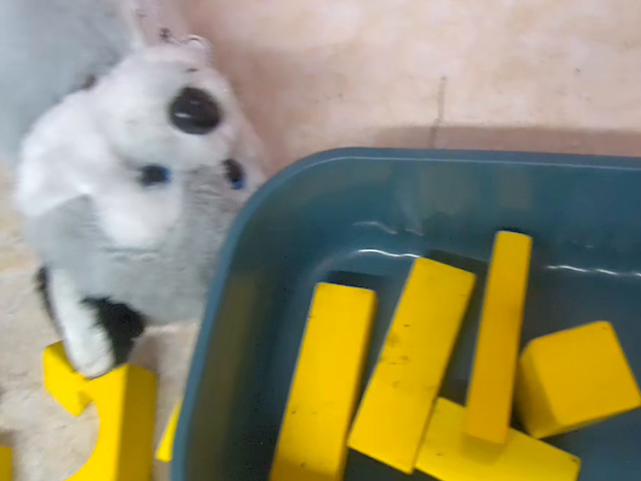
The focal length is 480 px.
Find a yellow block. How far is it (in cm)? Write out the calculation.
Location: (427, 318)
Edge pixels: (377, 460), (444, 264)
Apparent span = √((444 − 377)² + (460 − 264)²) = 207 px
Actual span ≈ 8.9 cm
Distance = focal length × actual span / apparent span = 480 × 8.9 / 207 = 20.6 cm
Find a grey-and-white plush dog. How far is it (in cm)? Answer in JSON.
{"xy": [59, 70], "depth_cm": 20.8}
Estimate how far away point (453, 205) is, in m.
0.211
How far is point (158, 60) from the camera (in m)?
0.189
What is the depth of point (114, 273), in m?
0.191
